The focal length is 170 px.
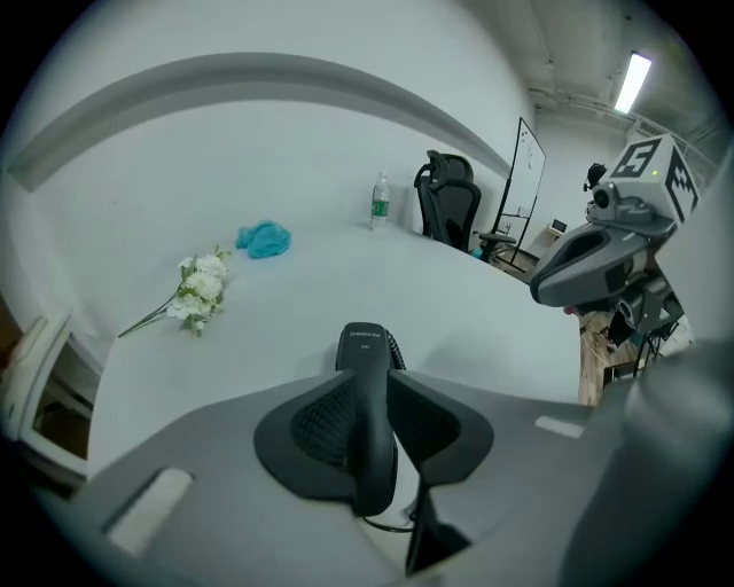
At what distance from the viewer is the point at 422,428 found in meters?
0.067

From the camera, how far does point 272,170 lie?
1.959 feet

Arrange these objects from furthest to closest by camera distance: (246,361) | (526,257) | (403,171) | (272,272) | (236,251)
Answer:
(526,257) → (403,171) → (236,251) → (272,272) → (246,361)

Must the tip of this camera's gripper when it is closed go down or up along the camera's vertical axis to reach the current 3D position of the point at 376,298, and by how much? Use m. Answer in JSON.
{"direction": "up", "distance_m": 0.040}

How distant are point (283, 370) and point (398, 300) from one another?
0.733ft

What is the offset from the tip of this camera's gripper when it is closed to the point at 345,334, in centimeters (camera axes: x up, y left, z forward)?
(0.8, 3.5, 7.3)

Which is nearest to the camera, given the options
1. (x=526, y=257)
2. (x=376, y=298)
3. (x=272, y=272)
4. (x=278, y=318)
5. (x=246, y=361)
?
(x=246, y=361)

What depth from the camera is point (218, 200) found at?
0.518 m

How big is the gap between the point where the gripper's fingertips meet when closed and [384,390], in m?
0.036

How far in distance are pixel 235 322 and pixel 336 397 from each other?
270 mm

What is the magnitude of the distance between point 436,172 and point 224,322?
0.899 metres

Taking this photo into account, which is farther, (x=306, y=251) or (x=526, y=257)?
(x=526, y=257)

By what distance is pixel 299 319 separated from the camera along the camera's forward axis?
269 mm

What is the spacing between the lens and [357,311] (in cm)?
29.5

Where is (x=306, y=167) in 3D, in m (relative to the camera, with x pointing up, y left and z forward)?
(0.581, 0.298, 0.682)

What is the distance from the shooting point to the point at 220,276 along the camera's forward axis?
279 mm

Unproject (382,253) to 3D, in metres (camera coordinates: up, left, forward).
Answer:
(0.109, -0.034, 0.488)

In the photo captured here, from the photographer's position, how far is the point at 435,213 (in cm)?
55.1

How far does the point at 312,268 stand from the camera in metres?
0.399

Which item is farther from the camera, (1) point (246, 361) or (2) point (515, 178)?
(2) point (515, 178)

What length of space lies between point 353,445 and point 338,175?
1.005 m

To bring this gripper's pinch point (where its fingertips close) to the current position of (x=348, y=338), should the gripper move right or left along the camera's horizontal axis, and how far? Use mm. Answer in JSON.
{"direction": "left", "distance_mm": 32}

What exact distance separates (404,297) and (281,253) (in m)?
0.361

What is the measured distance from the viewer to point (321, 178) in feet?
2.453

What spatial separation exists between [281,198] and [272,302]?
62.6 centimetres

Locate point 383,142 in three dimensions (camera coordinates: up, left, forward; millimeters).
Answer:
(880, -77, 833)

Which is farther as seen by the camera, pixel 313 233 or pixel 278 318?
pixel 313 233
